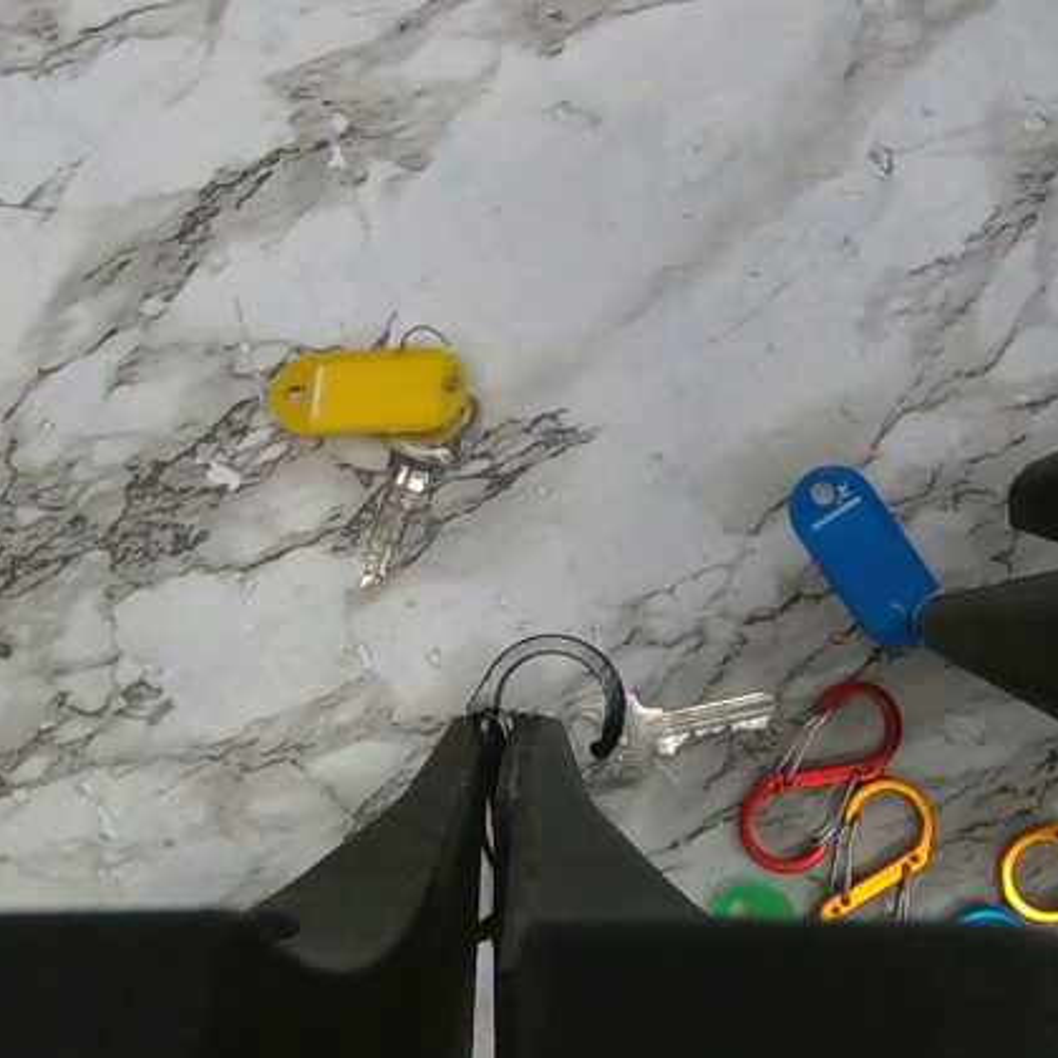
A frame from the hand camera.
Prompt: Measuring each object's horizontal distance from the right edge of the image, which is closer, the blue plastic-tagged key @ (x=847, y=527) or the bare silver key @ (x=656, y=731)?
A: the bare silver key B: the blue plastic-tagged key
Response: B

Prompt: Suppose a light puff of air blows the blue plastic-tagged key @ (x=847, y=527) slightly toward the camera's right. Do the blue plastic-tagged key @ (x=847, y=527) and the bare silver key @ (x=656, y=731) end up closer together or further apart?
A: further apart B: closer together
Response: A

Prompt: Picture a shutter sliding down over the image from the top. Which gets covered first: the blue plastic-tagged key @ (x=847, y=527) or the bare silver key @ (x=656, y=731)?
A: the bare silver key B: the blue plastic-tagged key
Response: B

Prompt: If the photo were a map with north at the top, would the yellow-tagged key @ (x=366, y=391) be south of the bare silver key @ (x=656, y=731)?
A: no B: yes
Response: A

